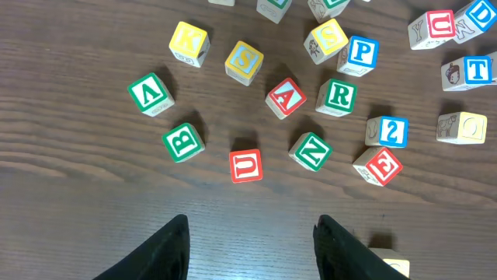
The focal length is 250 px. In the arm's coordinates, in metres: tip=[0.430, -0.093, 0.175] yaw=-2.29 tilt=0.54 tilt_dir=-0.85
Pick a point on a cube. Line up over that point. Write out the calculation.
Cube: at (286, 98)
Going straight down, the gripper lands at: (236, 184)
Error right in the picture ≈ 0.048 m
Error up in the picture ≈ 0.088 m
Picture right, in the arm's axes = (cos(yaw), sin(yaw)) = (cos(-2.29), sin(-2.29)) = (-0.659, -0.752)
Picture up, in the arm's axes = (-sin(yaw), cos(yaw)) = (0.752, -0.659)
Move = error right × picture right + error up × picture up = 0.048 × (-0.659, -0.752) + 0.088 × (0.752, -0.659) = (0.035, -0.094) m
Target = tip + move = (0.430, -0.093) + (0.035, -0.094) = (0.465, -0.187) m
Distance to move = √(0.035² + (-0.094)²) = 0.100 m
Already lined up (within 0.02 m)? 0.100 ≥ 0.02, so no
